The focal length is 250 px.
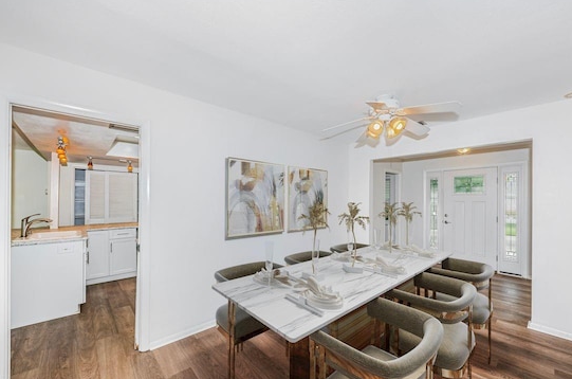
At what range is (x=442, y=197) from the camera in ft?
16.6

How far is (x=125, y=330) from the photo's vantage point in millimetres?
2734

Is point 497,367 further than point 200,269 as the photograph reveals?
No

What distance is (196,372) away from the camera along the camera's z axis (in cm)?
206

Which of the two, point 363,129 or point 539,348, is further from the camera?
point 363,129

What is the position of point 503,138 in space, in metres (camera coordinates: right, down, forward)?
(2.54, -0.59, 2.79)

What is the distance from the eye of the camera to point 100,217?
17.0 feet

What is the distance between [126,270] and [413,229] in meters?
5.72

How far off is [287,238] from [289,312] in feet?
6.92

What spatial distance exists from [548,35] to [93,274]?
5855 millimetres

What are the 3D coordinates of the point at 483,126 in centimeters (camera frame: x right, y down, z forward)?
(242, -76, 295)

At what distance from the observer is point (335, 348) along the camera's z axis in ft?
3.58

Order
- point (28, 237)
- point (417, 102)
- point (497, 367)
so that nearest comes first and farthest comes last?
1. point (497, 367)
2. point (417, 102)
3. point (28, 237)

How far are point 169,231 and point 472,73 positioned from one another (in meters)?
3.03

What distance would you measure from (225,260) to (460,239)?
4.55 meters

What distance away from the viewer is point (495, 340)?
2305 mm

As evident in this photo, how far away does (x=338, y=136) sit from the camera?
3962 mm

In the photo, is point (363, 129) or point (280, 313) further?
point (363, 129)

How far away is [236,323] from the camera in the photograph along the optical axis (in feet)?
6.11

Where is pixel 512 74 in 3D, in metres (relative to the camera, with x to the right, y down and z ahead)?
(1.85, -0.93, 1.98)

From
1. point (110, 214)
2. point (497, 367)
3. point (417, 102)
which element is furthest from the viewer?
point (110, 214)

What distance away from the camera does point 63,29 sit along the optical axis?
1694 millimetres

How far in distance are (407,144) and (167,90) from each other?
316 cm
